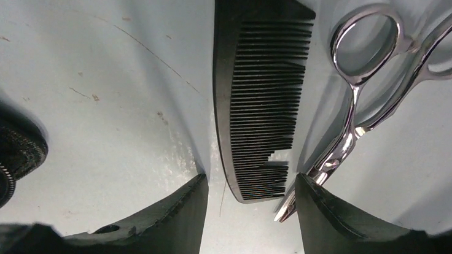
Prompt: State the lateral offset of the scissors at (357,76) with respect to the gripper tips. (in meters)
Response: right: 0.042

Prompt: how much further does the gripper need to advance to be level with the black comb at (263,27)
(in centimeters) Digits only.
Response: 0.6

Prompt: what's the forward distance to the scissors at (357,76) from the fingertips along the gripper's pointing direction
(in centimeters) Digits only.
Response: 0.6

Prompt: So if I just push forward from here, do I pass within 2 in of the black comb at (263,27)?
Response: no

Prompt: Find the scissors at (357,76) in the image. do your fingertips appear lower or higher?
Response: lower

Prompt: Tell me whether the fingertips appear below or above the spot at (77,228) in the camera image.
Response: above

